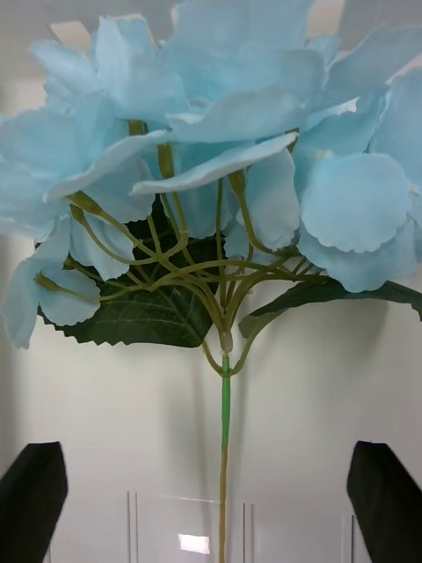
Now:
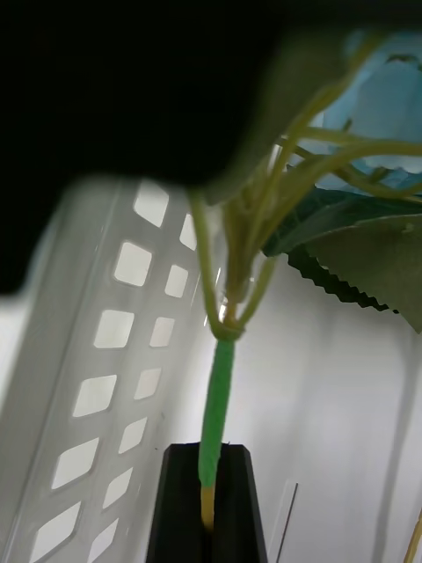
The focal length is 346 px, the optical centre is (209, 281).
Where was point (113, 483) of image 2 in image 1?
out of view
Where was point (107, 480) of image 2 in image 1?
out of view
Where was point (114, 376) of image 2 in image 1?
out of view
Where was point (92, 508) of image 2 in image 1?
out of view
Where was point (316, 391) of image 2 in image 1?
[132, 409]
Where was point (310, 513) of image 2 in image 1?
[154, 513]
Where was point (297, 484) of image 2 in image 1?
[138, 492]
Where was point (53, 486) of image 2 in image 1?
out of view
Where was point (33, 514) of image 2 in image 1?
out of view
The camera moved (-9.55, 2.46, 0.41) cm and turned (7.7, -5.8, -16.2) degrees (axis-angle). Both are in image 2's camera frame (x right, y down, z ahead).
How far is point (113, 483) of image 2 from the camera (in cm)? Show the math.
Same point in image 1: out of view, so can't triangulate
Depth ~ 15.6 cm
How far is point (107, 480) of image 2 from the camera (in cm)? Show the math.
Same point in image 1: out of view, so can't triangulate
Depth ~ 15.0 cm
